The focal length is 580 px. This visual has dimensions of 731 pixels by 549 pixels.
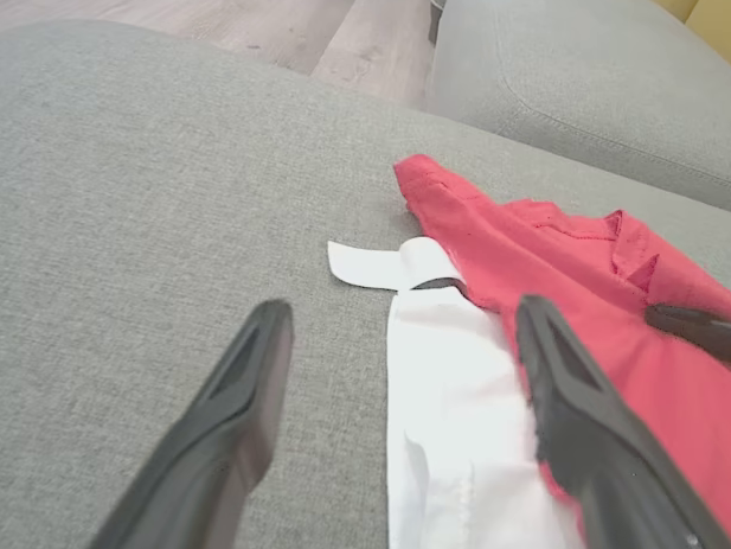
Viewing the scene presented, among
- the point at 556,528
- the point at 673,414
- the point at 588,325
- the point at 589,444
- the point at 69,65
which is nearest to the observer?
the point at 589,444

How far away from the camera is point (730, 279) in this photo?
33.4 centimetres

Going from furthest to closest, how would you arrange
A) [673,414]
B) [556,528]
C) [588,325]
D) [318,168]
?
1. [318,168]
2. [588,325]
3. [673,414]
4. [556,528]

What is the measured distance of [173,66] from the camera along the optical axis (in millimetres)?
375

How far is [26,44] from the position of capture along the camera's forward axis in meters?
0.364

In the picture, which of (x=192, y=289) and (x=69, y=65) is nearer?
(x=192, y=289)

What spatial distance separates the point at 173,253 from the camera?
23.6 cm

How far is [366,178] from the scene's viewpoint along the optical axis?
1.039 ft

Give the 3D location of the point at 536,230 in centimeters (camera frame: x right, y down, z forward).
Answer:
(8.2, -2.1, 27.4)

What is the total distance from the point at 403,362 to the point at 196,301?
0.265ft

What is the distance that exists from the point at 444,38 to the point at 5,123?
3.480ft

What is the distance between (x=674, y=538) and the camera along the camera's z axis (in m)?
0.061

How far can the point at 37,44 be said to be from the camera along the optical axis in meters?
0.367

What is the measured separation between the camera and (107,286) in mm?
217

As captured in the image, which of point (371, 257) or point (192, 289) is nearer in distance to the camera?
point (192, 289)

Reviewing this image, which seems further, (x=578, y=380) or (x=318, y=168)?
(x=318, y=168)

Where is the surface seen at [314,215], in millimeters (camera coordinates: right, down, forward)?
(-24, -28, 278)

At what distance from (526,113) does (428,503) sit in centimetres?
54.4

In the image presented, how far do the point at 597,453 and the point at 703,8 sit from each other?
171.5 centimetres

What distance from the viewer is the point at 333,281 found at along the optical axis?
246 mm

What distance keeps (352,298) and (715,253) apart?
0.852 feet

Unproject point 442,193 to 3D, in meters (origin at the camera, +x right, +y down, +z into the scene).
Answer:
(0.036, -0.038, 0.269)

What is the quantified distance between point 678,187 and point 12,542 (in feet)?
2.230
